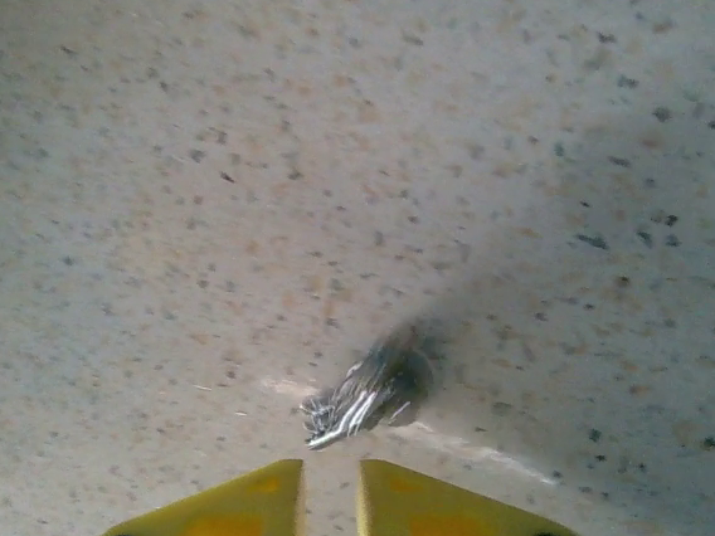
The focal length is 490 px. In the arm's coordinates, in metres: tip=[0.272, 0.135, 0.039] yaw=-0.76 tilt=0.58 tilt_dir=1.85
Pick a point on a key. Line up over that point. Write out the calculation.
Key: at (366, 396)
Going straight down, the gripper lands at: (385, 431)
Gap right in the picture ≈ -0.005 m
Gap up in the picture ≈ 0.008 m
Picture right, in the arm's axes = (cos(yaw), sin(yaw)) = (cos(-0.76), sin(-0.76)) = (0.725, -0.689)
Picture up, in the arm's axes = (-sin(yaw), cos(yaw)) = (0.689, 0.725)
Move = gap right * picture right + gap up * picture up = -0.005 * (0.725, -0.689) + 0.008 * (0.689, 0.725) = (0.002, 0.009) m
Target = tip + move = (0.272, 0.135) + (0.002, 0.009) = (0.274, 0.144) m
Distance to move = sqrt(0.002^2 + 0.009^2) = 0.009 m
Lined up already (within 0.02 m)? 0.009 < 0.02, so yes
